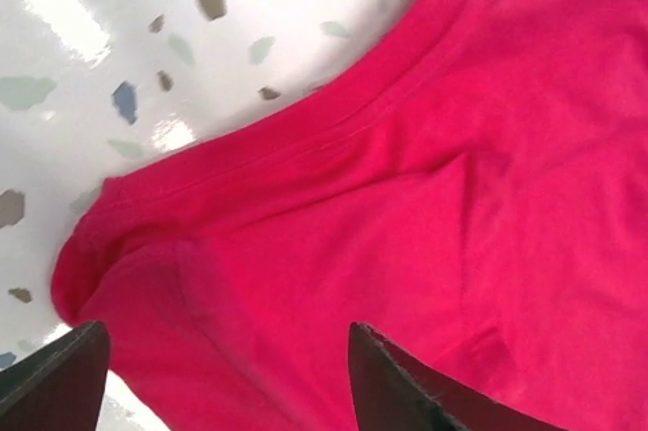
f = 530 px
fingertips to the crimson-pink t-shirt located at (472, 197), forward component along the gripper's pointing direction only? 4.4 inches
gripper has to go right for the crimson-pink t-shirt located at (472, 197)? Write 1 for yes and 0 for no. 1
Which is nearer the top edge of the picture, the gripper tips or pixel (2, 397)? the gripper tips
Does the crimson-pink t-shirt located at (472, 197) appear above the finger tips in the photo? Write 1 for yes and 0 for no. 1
